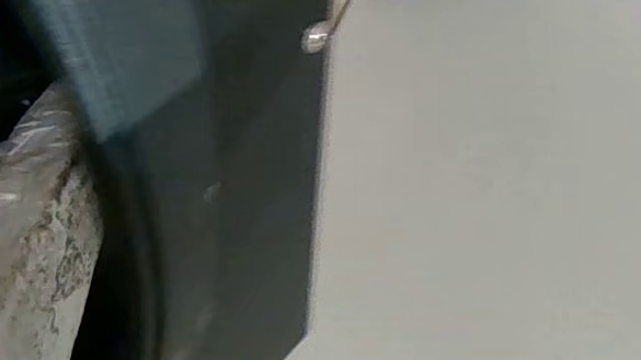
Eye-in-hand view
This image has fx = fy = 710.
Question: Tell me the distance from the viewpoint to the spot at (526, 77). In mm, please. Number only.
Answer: 435

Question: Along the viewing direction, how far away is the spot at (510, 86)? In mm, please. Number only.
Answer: 439

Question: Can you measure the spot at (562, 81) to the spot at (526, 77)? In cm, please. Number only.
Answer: 2.2

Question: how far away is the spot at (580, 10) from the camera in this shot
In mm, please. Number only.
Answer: 425

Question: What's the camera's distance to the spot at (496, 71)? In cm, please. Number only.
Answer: 44.3

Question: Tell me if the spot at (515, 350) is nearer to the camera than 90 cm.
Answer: yep

